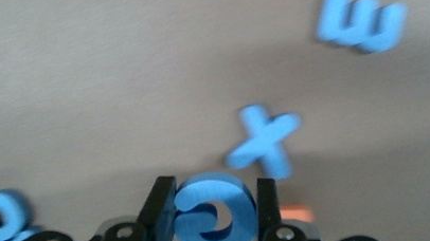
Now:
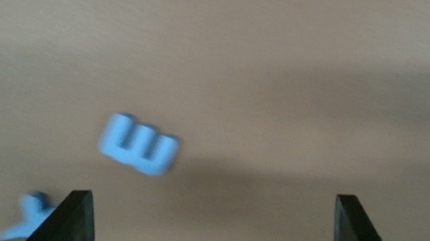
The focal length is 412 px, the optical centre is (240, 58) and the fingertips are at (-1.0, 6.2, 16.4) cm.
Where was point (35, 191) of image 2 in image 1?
[256, 104]
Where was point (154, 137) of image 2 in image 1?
[378, 8]
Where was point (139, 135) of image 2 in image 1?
[361, 9]
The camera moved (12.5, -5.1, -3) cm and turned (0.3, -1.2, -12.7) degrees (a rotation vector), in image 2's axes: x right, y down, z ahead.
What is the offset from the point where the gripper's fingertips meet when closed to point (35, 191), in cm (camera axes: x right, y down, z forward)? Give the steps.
In image 1: (256, 104)
Lens distortion: small
Corrected for the turn = (256, 104) rotated by (-0.3, 1.2, 12.7) degrees = (254, 110)
Parallax in x = 254 - 35 = 219 px
Pixels from centre = 254 - 240 = 14 px
Depth = (focal length · move right - pixels from centre · move ahead) / parallax = (412 · 12.5 - 14 · (-3)) / 219 = (5150 - (-42)) / 219 = 5192 / 219 = 23.7 cm
Right of the camera ≈ -11.9 cm
Down from the camera ≈ 7.8 cm
Offset = (right, down, depth) - fingertips = (-11.9, 7.8, 23.7) - (-1.0, 6.2, 16.4) = (-10.9, 1.6, 7.3) cm
Between the fingers? no
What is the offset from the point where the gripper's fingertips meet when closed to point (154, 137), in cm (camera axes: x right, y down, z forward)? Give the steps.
In image 1: (378, 8)
Lens distortion: small
Corrected for the turn = (378, 8) rotated by (-0.3, 1.2, 12.7) degrees = (395, 43)
Parallax in x = 395 - 154 = 241 px
Pixels from centre = 395 - 240 = 155 px
Depth = (focal length · move right - pixels from centre · move ahead) / parallax = (412 · 12.5 - 155 · (-3)) / 241 = (5150 - (-465)) / 241 = 5615 / 241 = 23.3 cm
Right of the camera = (x - centre x) · depth / focal length = (154 - 240) · 23.3 / 412 = -4.9 cm
Down from the camera = (y - centre y) · depth / focal length = (137 - 58) · 23.3 / 412 = 4.5 cm
Offset = (right, down, depth) - fingertips = (-4.9, 4.5, 23.3) - (-1.0, 6.2, 16.4) = (-3.9, -1.7, 6.9) cm
Between the fingers? no
